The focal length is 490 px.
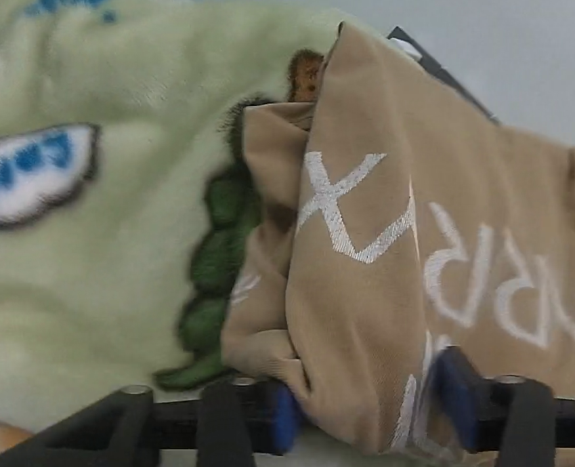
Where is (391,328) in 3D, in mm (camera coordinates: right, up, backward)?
(27, -25, -123)

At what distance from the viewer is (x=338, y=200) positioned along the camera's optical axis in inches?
5.29

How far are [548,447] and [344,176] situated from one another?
0.09m

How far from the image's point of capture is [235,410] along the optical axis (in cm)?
9.1

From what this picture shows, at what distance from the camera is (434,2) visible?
50.4 cm

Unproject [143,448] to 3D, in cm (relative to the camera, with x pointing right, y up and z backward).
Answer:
(-2.8, -3.8, -8.0)

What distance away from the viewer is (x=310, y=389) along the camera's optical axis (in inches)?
4.36

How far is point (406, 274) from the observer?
0.13 m

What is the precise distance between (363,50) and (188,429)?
125mm

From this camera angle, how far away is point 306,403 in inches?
4.27

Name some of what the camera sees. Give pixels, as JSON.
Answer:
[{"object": "pale green plush blanket", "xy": [77, 213]}, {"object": "tan garment", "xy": [438, 246]}]

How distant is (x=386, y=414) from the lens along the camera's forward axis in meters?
0.12

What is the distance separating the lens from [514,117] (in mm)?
458

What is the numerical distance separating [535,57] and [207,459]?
0.50 metres
